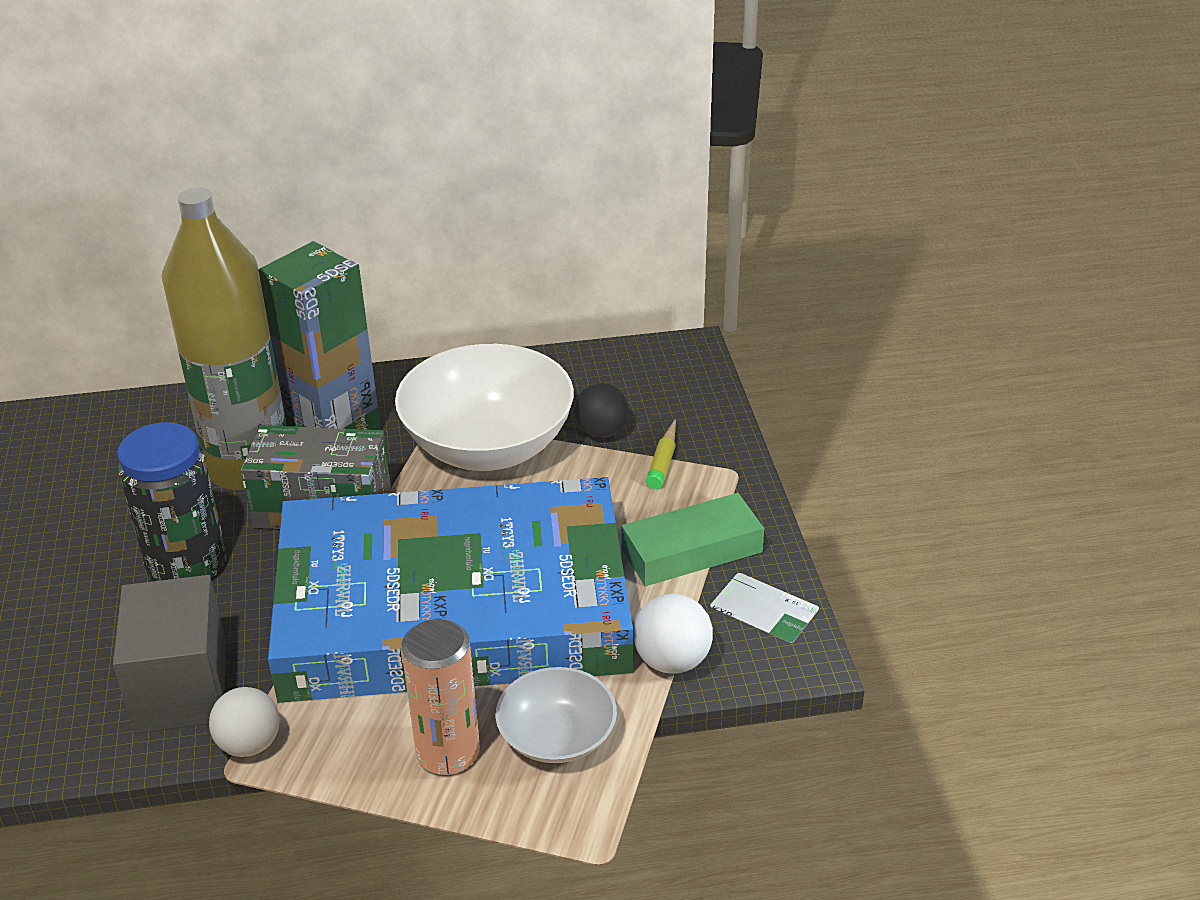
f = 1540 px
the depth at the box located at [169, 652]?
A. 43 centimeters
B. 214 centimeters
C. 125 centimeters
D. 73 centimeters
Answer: C
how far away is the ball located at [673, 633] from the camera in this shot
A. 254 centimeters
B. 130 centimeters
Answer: B
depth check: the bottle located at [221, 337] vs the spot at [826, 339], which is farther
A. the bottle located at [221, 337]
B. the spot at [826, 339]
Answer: B
